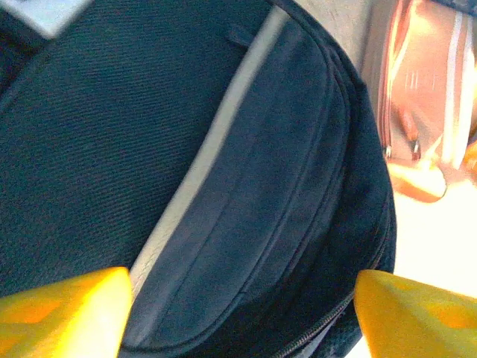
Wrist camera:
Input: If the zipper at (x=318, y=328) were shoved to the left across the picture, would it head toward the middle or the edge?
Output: the middle
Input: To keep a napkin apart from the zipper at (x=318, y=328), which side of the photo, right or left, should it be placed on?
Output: left
